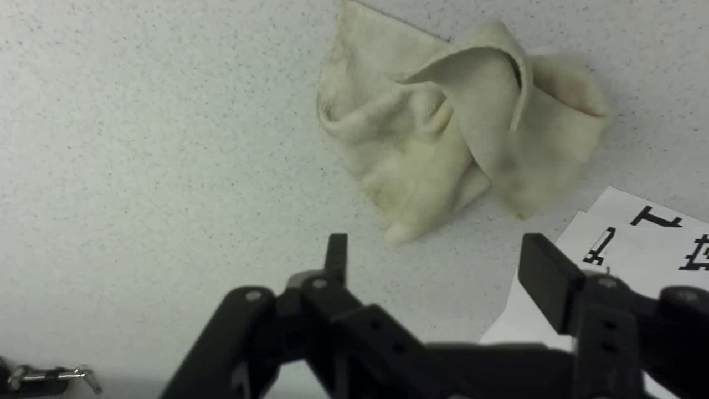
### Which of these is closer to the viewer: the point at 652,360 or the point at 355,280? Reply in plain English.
It's the point at 652,360.

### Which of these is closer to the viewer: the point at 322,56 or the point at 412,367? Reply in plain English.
It's the point at 412,367.

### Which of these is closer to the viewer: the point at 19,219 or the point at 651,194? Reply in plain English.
It's the point at 651,194.

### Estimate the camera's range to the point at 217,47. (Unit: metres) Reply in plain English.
Maybe 0.281m.

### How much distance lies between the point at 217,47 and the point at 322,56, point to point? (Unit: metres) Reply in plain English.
Straight line: 0.073m.

